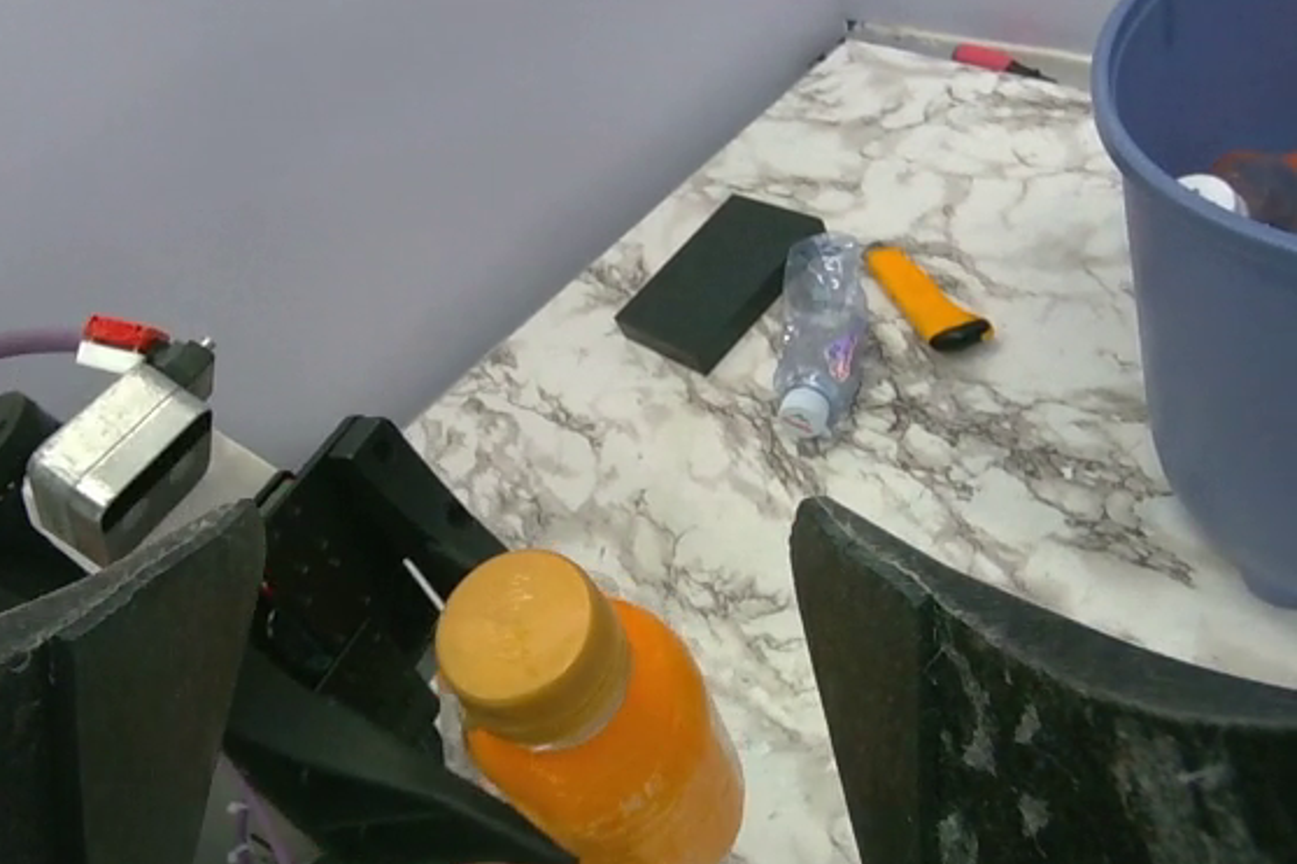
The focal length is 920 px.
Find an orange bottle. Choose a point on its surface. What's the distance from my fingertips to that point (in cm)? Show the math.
Where the fingertips would meet: at (523, 522), depth ≈ 14.9 cm
Orange bottle: at (590, 720), depth ≈ 19.9 cm
Ahead = object depth - fingertip depth = 19.9 - 14.9 = 5.0 cm
Right of the fingertips ≈ 1.3 cm
Down from the fingertips ≈ 5.0 cm
Straight-line distance = sqrt(ahead^2 + right^2 + down^2) = sqrt(5.0^2 + 1.3^2 + 5.0^2) = 7.2 cm
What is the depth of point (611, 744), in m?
0.205
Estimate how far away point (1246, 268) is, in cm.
29.3
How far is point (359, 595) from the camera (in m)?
0.289
